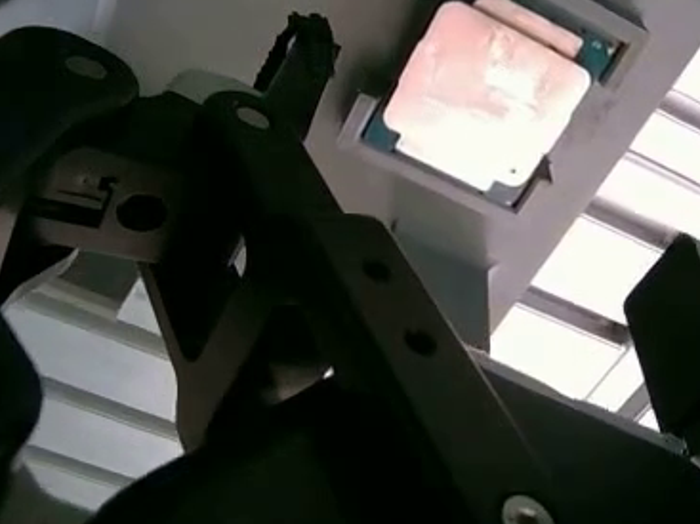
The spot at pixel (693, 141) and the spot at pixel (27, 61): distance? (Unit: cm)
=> I get 17.7 centimeters.
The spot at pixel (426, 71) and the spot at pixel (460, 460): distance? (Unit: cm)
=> I get 13.3 centimeters.
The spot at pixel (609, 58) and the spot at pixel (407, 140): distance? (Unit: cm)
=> I get 5.6 centimeters.
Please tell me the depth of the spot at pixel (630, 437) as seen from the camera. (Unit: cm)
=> Maybe 9.3 centimeters.
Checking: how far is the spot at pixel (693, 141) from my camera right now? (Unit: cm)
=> Roughly 20.8 centimeters from the viewpoint.
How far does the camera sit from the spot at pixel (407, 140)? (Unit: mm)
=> Close to 198 millimeters.
